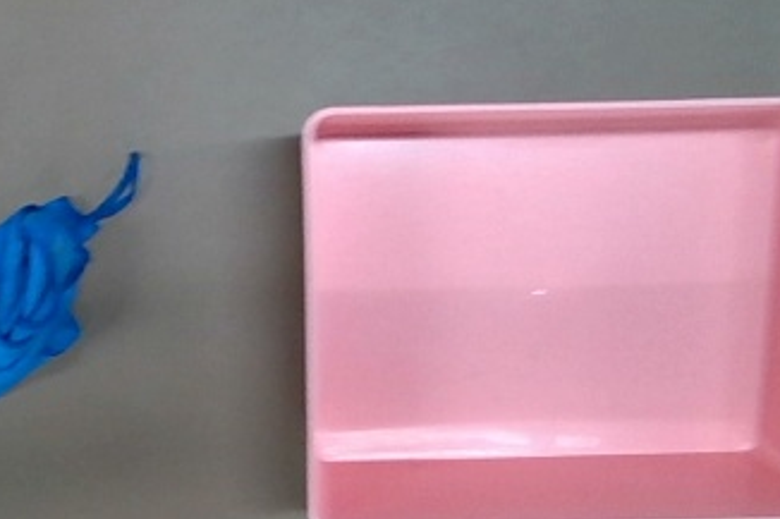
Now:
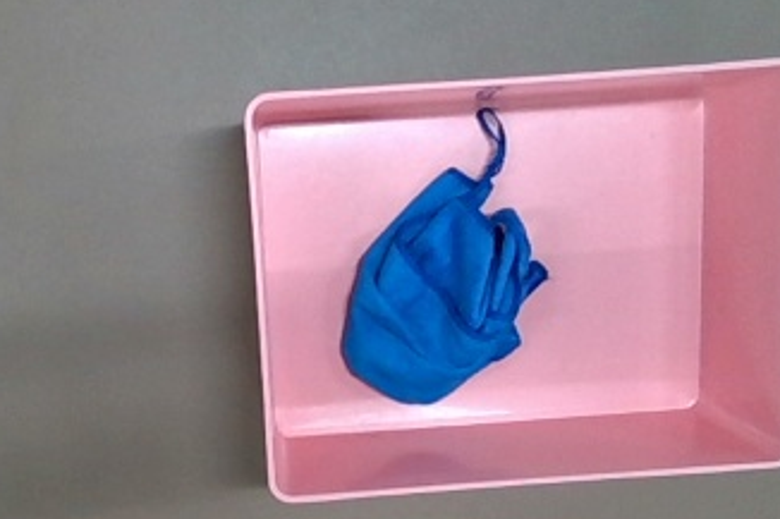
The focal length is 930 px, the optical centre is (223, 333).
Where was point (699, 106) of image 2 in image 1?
[777, 137]
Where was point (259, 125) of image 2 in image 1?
[318, 139]
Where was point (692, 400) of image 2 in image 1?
[752, 443]
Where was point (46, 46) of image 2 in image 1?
[96, 46]
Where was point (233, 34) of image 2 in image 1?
[291, 41]
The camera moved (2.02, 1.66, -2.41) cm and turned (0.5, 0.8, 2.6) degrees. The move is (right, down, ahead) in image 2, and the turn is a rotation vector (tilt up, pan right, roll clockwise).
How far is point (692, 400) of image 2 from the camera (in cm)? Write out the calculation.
Match in image 1: (752, 443)
Lens distortion: small
Without the rotation = (752, 443) rotated by (-0.5, -0.8, -2.6) degrees = (740, 427)
Shift in x = 740 - 692 = 48 px
Pixels from centre = 740 - 223 = 517 px
Depth = (focal length * move right - pixels from centre * move ahead) / shift = (930 * 2.02 - 517 * (-2.41)) / 48 = (1878.6 - (-1245.97)) / 48 = 3124.57 / 48 = 65.1 cm
